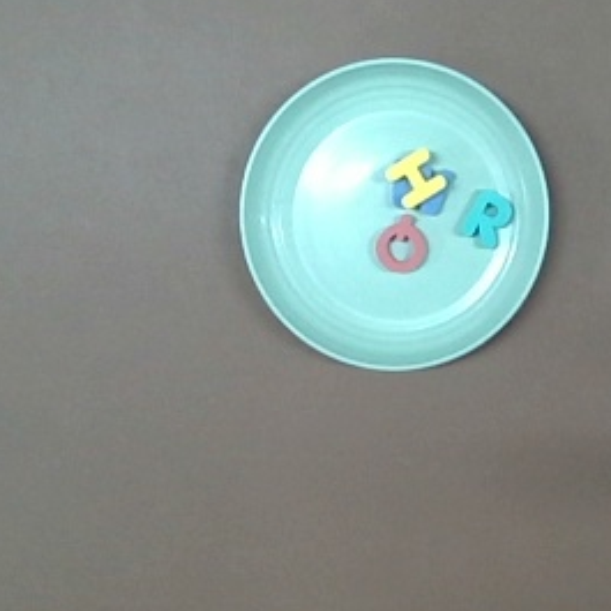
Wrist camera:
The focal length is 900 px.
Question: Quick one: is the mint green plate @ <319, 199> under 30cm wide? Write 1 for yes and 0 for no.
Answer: 1

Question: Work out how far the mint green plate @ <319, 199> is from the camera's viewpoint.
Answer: Roughly 59.5cm

